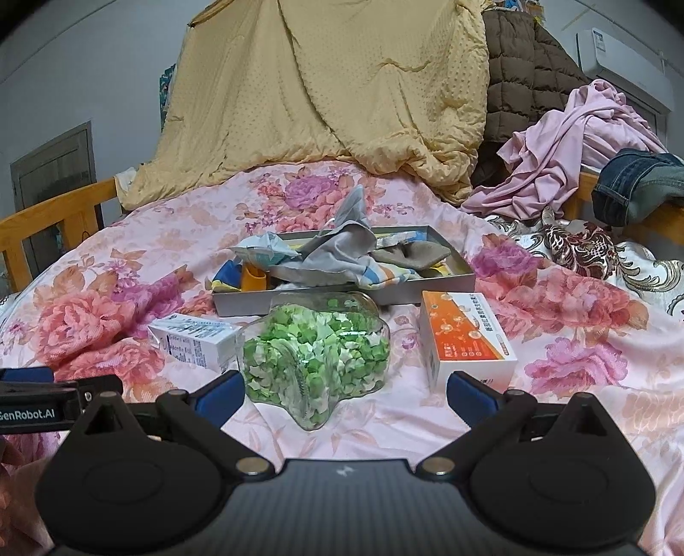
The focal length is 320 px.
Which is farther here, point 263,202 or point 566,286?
point 263,202

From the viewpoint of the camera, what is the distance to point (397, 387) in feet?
0.957

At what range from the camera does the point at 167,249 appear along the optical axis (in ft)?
1.635

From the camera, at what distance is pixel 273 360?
266 millimetres

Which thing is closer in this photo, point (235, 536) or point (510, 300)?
point (235, 536)

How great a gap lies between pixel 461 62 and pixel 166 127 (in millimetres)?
1079

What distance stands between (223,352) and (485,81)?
2.995ft

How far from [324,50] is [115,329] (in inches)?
43.77

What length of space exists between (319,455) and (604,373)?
0.272 m

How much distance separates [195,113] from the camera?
96.2cm

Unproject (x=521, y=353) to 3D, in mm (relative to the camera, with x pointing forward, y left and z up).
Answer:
(297, -186, -60)

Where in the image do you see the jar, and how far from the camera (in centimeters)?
(316, 359), 26.2 centimeters

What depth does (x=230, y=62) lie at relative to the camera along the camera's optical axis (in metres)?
0.926

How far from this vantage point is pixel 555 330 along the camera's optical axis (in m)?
0.298

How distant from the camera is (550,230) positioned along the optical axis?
1.405 feet

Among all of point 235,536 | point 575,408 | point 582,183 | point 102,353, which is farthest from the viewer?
point 582,183

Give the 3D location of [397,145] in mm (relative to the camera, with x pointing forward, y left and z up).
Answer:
(737, -131, 386)

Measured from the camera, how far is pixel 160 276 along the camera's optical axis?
441 mm
